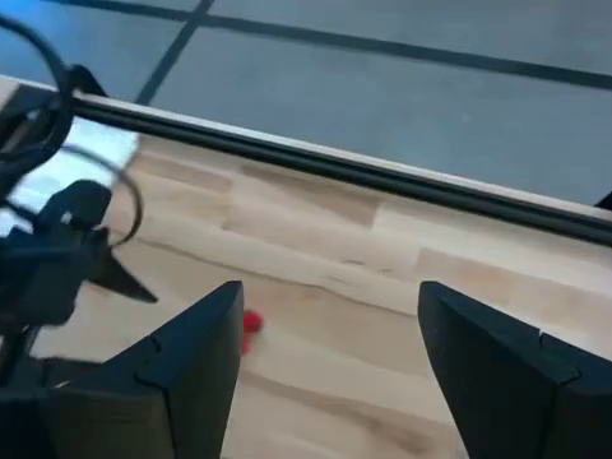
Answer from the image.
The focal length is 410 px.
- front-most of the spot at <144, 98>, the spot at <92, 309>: the spot at <92, 309>
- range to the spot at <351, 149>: 1.529 m
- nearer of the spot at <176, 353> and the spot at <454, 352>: the spot at <176, 353>
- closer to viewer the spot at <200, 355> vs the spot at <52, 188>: the spot at <200, 355>
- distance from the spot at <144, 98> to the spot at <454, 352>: 1.915 m
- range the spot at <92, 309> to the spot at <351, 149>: 1.212 m
